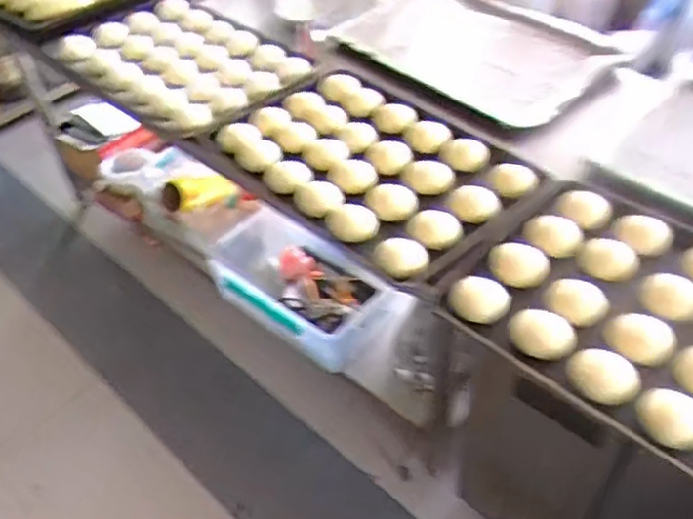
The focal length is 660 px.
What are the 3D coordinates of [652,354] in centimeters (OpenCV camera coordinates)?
(42.6, 13.3, 91.5)

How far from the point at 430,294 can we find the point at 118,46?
105.1 centimetres

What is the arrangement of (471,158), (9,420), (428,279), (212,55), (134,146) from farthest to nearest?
(134,146)
(9,420)
(212,55)
(471,158)
(428,279)

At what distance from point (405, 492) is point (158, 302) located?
1020 millimetres

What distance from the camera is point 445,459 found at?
5.636ft

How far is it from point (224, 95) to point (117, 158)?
2.688 feet

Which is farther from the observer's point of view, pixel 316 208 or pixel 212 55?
pixel 212 55

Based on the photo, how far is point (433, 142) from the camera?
4.490ft

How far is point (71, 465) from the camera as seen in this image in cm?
180.5

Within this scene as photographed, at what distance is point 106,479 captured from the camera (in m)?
1.782

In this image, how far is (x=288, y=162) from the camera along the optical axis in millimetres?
1267

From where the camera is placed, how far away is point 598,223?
1.148 metres

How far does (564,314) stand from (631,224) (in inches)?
10.13

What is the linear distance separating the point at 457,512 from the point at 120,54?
1.424 m

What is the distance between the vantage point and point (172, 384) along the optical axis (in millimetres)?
2127

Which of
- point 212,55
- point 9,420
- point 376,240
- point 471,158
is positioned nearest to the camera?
point 376,240

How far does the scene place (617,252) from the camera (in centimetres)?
109.2

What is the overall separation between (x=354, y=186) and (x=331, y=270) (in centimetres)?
77.0

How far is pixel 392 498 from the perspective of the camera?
1.718 m

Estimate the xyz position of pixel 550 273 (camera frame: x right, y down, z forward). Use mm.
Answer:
(331, 23, 1067)

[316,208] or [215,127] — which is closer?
[316,208]

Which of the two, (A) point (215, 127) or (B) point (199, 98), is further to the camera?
(B) point (199, 98)

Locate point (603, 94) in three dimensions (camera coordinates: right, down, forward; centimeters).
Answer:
(57.1, -36.7, 145.7)
